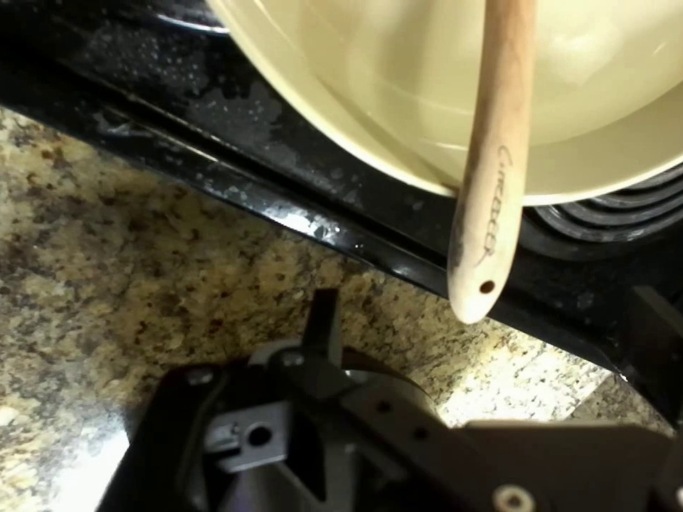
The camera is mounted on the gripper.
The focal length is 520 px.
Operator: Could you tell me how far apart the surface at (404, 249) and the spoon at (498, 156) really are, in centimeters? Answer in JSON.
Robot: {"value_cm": 11.6}
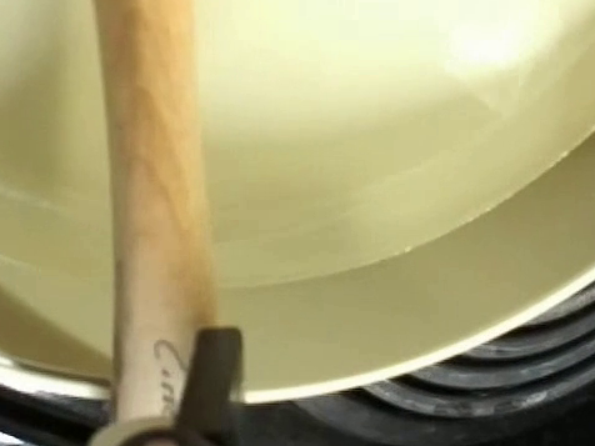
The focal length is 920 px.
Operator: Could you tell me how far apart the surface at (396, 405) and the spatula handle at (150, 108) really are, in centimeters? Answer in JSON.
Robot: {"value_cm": 16.1}
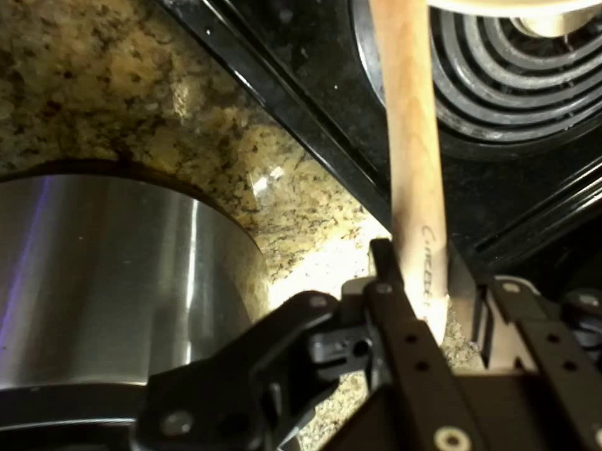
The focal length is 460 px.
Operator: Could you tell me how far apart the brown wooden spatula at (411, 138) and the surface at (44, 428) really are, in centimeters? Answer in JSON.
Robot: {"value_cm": 16.2}
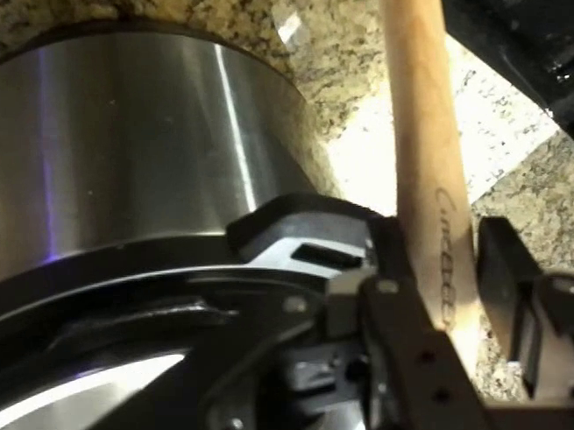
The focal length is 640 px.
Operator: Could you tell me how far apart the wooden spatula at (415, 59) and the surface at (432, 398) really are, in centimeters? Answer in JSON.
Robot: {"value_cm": 9.4}
